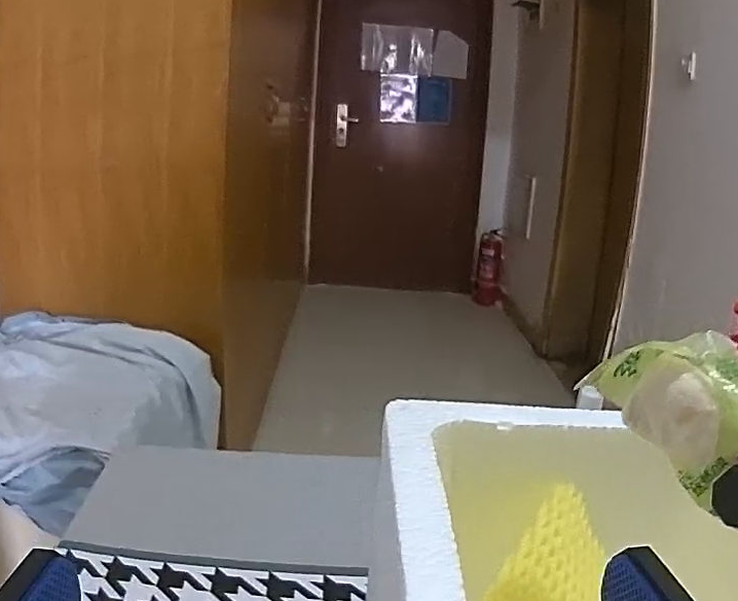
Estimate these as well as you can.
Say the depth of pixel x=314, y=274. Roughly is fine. ~400cm.
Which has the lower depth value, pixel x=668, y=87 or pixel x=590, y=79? Pixel x=668, y=87.
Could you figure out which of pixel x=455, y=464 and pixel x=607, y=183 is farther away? Pixel x=607, y=183.
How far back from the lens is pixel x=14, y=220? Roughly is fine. ~133cm.
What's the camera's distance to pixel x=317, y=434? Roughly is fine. ~212cm.
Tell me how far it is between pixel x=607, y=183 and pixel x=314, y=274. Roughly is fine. ~196cm.
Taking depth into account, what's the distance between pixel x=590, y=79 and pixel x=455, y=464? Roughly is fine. ~275cm.
